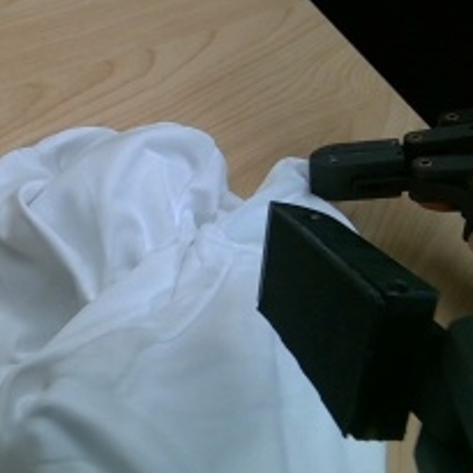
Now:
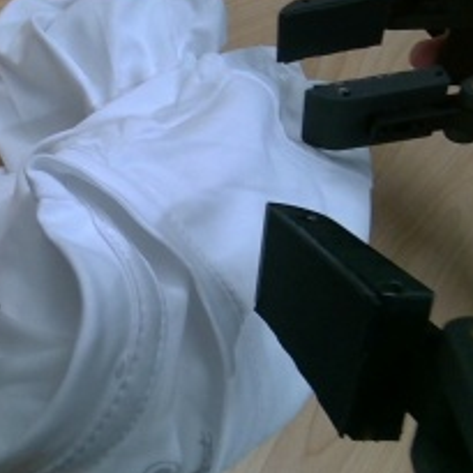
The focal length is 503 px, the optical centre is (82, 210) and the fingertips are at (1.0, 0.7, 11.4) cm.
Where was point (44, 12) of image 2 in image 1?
[34, 181]
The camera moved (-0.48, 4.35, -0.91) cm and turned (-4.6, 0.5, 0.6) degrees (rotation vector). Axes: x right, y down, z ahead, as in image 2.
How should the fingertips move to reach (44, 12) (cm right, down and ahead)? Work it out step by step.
Same point in image 1: (34, 181)
Lens distortion: small
Without the rotation = (34, 181) rotated by (4.6, -0.5, -0.6) degrees = (29, 141)
Parallax in y = 141 - 12 = 129 px
Pixels from centre = 141 - 210 = -69 px
Depth = (focal length · move down - pixels from centre · move ahead) / parallax = (503 · 4.35 - (-69) · (-0.91)) / 129 = (2188.05 - 62.79) / 129 = 2125.26 / 129 = 16.5 cm
Right of the camera = (x - centre x) · depth / focal length = (44 - 82) · 16.5 / 503 = -1.2 cm
Down from the camera = (y - centre y) · depth / focal length = (12 - 210) · 16.5 / 503 = -6.5 cm
From the fingertips = (right, down, depth) - fingertips = (-1.2, -6.5, 16.5) - (1.0, 0.7, 11.4) = (-2.2, -7.2, 5.1) cm
Between the fingers? no
